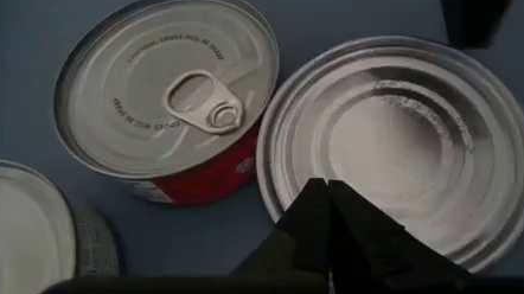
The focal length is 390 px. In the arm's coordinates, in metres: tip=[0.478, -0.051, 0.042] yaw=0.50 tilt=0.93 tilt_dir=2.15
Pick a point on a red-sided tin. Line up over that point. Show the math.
Red-sided tin: pixel (172, 94)
Spot straight below the gripper: (335, 232)
Offset right in the image ≈ -0.052 m
Offset up in the image ≈ 0.040 m
Image right, in the arm's axes = (cos(yaw), sin(yaw)) = (cos(0.50), sin(0.50)) = (0.878, 0.479)
Image up, in the arm's axes = (-sin(yaw), cos(yaw)) = (-0.479, 0.878)
Move = offset right × image right + offset up × image up = -0.052 × (0.878, 0.479) + 0.040 × (-0.479, 0.878) = (-0.065, 0.010) m
Target = tip + move = (0.478, -0.051) + (-0.065, 0.010) = (0.413, -0.041) m
Length of the move = √((-0.065)² + 0.010²) = 0.066 m
Lined up before the move (within 0.02 m)? 0.066 ≥ 0.02, so no
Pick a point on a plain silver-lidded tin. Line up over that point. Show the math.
Plain silver-lidded tin: pixel (396, 148)
Spot straight below the gripper: (335, 232)
Offset right in the image ≈ 0.018 m
Offset up in the image ≈ 0.010 m
Image right, in the arm's axes = (cos(yaw), sin(yaw)) = (cos(0.50), sin(0.50)) = (0.878, 0.479)
Image up, in the arm's axes = (-sin(yaw), cos(yaw)) = (-0.479, 0.878)
Move = offset right × image right + offset up × image up = 0.018 × (0.878, 0.479) + 0.010 × (-0.479, 0.878) = (0.011, 0.017) m
Target = tip + move = (0.478, -0.051) + (0.011, 0.017) = (0.489, -0.034) m
Length of the move = √(0.011² + 0.017²) = 0.02025 m
Lined up before the move (within 0.02 m)? 0.02025 ≥ 0.02, so no
